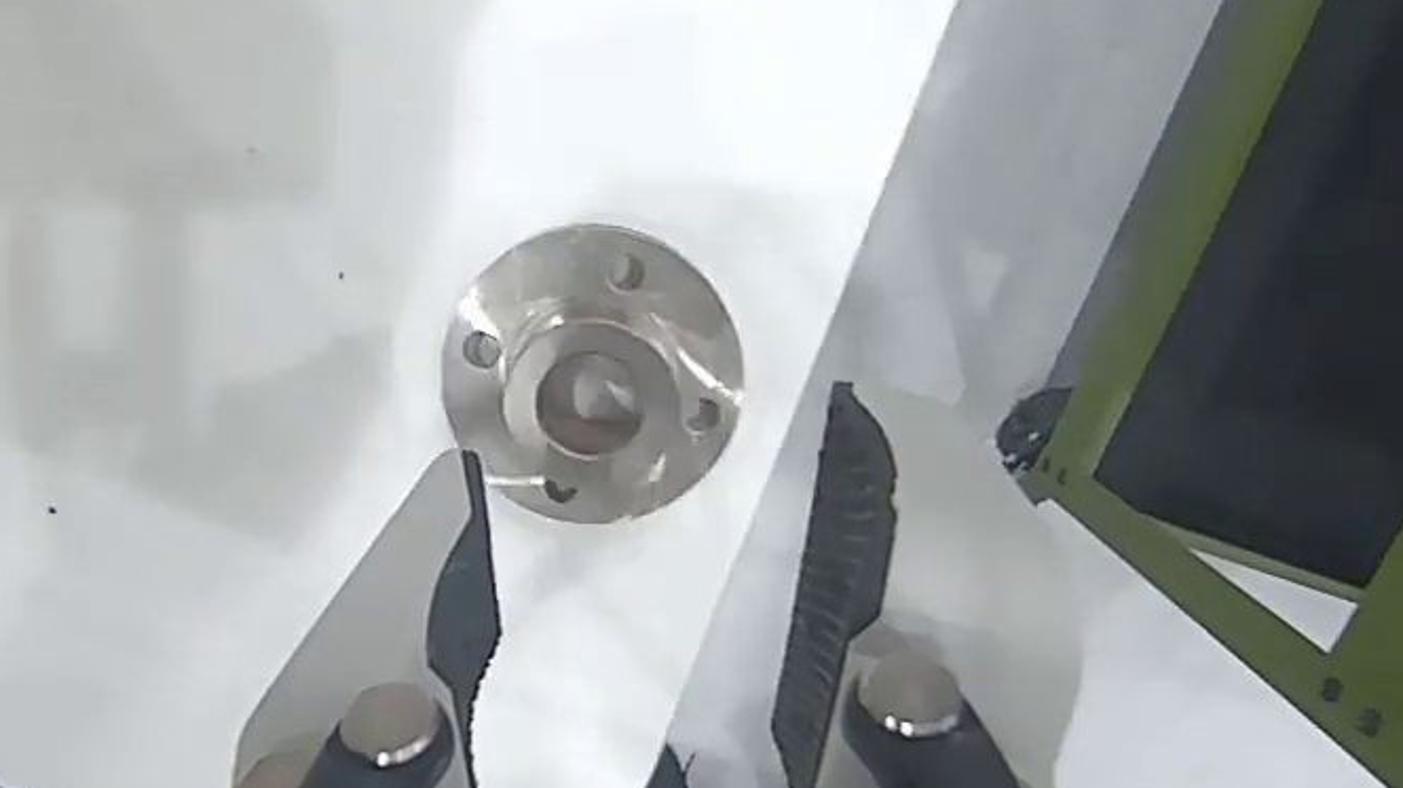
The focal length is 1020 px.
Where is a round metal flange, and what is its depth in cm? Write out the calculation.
Position in the image: (590, 355)
Edges: (487, 268), (698, 479)
Size in pixels = sqrt((698 - 487)^2 + (479 - 268)^2) = 298 px
Actual size: about 5.5 cm
Depth = focal length * actual size / size in pixels = 1020 * 5.5 / 298 = 18.8 cm
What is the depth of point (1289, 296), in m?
0.687
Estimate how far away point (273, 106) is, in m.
0.178
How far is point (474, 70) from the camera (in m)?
0.176
